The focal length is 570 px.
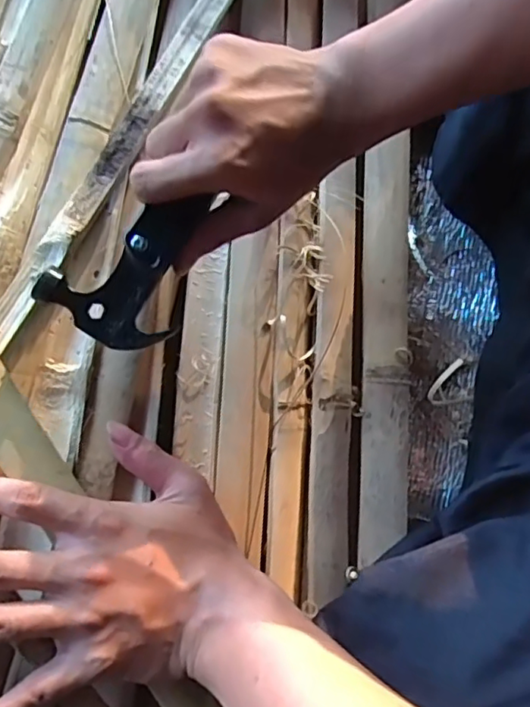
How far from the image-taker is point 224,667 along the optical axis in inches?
11.32

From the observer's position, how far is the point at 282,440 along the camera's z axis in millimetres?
378

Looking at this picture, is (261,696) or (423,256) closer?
(261,696)

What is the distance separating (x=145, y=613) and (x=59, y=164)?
0.851 ft

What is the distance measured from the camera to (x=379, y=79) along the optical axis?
0.946 feet

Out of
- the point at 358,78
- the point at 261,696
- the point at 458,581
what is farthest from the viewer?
the point at 458,581

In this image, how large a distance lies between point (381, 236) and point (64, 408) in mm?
239

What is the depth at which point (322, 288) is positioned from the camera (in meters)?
0.384

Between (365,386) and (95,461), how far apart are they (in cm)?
18.3

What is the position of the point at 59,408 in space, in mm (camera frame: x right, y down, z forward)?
(-120, 32, 334)

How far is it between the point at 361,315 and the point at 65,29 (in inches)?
10.40

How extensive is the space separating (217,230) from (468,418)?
0.785 feet

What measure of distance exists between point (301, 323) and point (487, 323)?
0.518 feet

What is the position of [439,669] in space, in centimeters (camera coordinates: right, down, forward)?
(9.2, 16.6, 30.5)

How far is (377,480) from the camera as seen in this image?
0.388 m

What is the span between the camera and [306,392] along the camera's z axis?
15.17 inches

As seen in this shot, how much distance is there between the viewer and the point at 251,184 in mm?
292

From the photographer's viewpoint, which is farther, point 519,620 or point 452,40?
point 519,620

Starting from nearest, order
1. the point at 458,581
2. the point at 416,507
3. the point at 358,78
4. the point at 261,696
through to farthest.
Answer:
the point at 261,696
the point at 358,78
the point at 458,581
the point at 416,507

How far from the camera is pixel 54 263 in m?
0.326

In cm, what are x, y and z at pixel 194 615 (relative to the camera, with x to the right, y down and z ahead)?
(-3.7, 13.8, 30.3)

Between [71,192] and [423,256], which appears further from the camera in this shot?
[423,256]

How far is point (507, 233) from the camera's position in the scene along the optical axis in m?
0.421
